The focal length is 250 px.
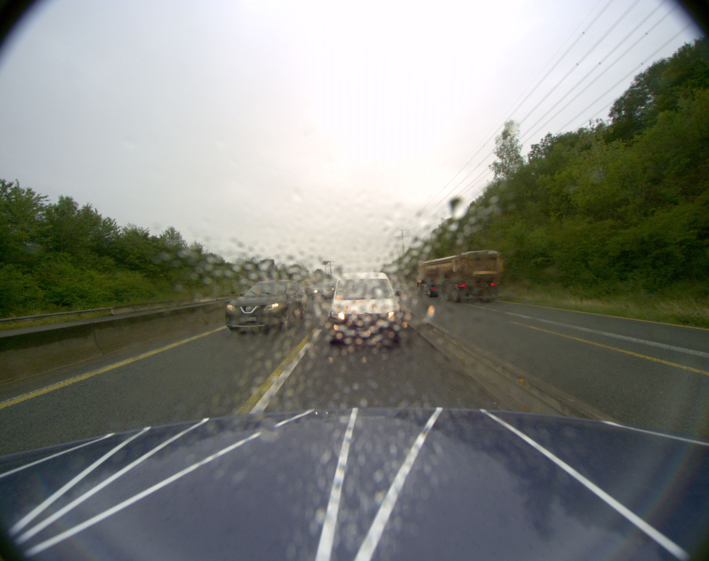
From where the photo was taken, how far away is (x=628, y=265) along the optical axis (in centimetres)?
1217

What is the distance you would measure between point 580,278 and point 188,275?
5415cm

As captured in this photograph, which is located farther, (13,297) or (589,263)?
(13,297)

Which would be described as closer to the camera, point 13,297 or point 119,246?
point 13,297

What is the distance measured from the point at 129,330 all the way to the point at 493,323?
11.1 meters

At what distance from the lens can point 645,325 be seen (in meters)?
7.55

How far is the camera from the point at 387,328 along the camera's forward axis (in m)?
5.42

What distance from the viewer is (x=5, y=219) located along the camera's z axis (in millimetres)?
24259

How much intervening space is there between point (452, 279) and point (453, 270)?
66.4 inches

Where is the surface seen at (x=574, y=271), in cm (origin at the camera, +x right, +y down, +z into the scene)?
(1250, -70, 1421)

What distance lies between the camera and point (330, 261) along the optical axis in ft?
198

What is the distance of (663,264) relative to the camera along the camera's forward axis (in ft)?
34.8

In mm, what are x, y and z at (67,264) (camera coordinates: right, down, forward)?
(-32562, -2122, 28155)

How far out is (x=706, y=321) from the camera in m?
6.92

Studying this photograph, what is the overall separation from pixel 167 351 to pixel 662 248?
18982 millimetres

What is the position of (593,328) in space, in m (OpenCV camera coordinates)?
(7.11, 1.34, 7.46)

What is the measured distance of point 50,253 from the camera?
3175 centimetres

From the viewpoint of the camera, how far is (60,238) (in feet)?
99.2

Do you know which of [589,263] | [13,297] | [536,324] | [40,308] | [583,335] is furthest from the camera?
[40,308]

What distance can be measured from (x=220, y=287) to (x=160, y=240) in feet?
51.6

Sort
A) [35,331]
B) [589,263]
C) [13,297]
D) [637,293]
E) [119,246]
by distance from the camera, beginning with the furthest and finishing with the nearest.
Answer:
[119,246], [13,297], [35,331], [589,263], [637,293]

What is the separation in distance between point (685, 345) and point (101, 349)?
13.3 metres

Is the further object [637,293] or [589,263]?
[589,263]
